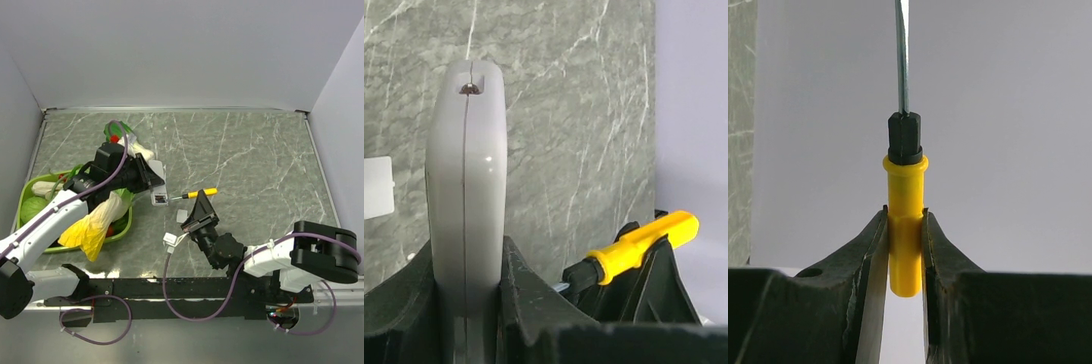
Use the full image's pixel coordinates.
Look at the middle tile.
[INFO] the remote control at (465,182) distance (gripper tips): 0.074 m
